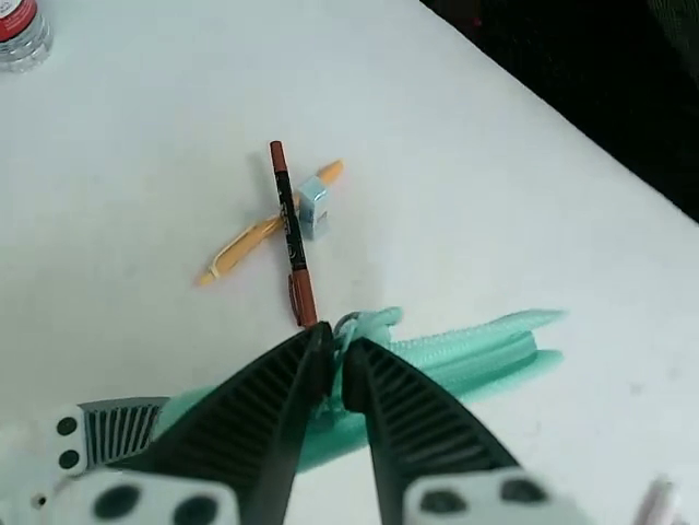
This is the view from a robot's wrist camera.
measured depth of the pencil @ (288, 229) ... 32 centimeters
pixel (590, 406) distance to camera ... 34 centimeters
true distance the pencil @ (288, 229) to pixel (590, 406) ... 24 centimeters
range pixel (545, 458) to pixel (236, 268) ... 24 centimeters
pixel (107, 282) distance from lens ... 32 centimeters
